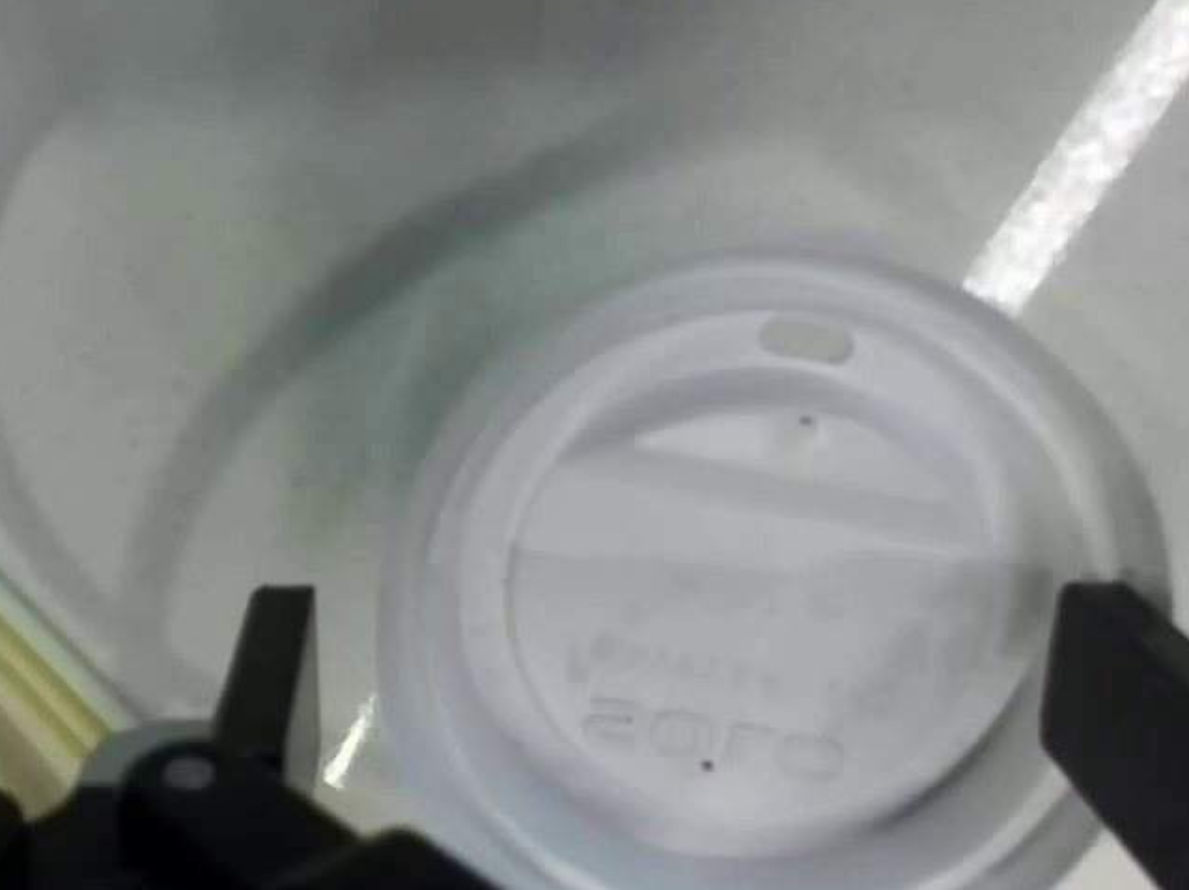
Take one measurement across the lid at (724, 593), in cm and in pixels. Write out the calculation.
Actual size ≈ 9.6 cm
Edges: (387, 607), (1163, 577)
Size in the image = √((1163 − 387)² + (607 − 577)²) = 777 px
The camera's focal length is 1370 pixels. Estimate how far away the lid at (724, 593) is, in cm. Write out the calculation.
Depth = focal length × actual size / size in the image = 1370 × 9.6 / 777 = 16.9 cm
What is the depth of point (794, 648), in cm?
17.1
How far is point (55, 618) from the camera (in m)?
0.191
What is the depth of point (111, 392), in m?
0.182
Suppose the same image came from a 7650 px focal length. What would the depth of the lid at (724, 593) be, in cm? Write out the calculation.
Depth = focal length × actual size / size in the image = 7650 × 9.6 / 777 = 94.5 cm
